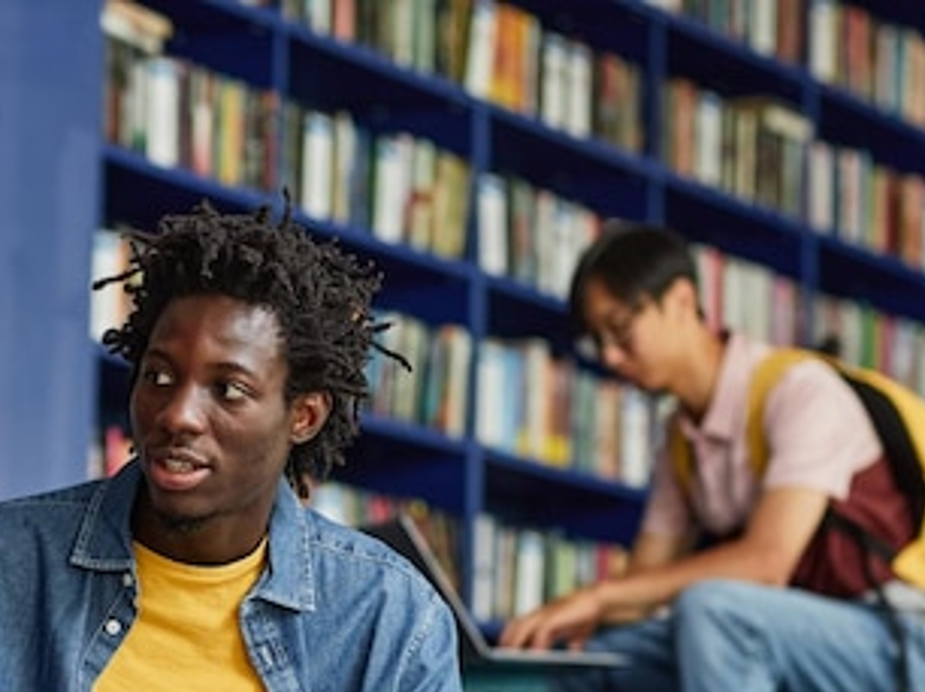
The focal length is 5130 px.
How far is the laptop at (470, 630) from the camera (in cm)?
628.6
